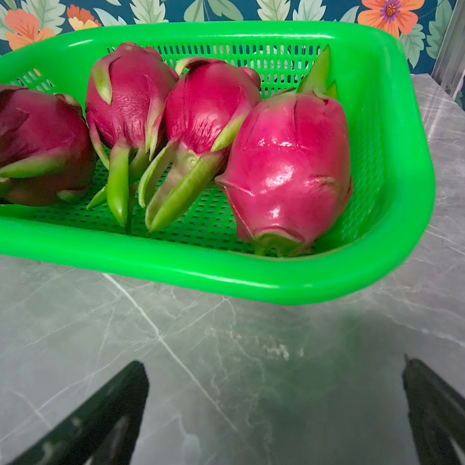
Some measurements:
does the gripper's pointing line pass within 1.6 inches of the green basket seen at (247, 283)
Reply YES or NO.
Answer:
YES
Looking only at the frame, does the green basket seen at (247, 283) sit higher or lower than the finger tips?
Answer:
higher
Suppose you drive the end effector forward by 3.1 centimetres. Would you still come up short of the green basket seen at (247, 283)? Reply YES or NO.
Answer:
NO
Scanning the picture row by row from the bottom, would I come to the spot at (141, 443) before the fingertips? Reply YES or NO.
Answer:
YES
